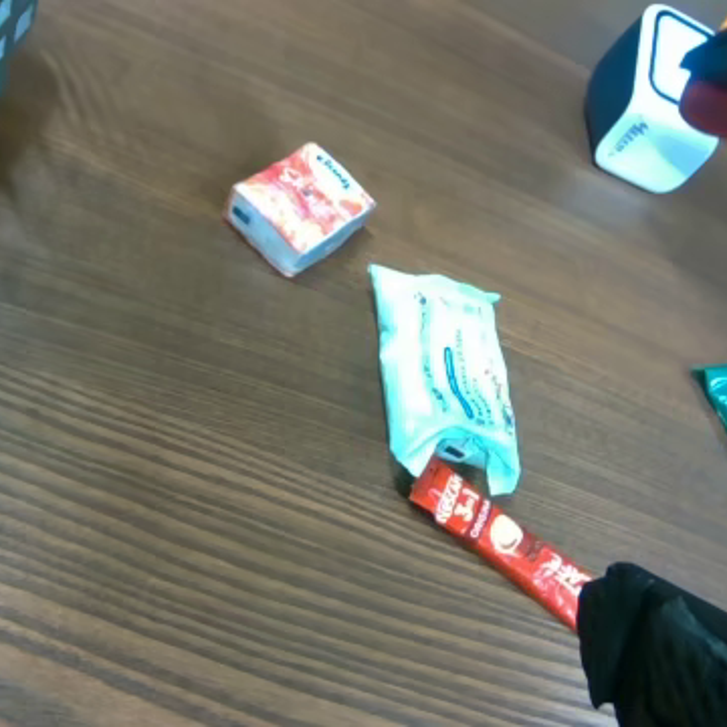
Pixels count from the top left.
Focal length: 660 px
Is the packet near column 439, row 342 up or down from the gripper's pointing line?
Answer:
down
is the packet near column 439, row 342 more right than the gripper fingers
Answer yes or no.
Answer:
Yes
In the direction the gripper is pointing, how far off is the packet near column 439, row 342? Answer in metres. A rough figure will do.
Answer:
0.24
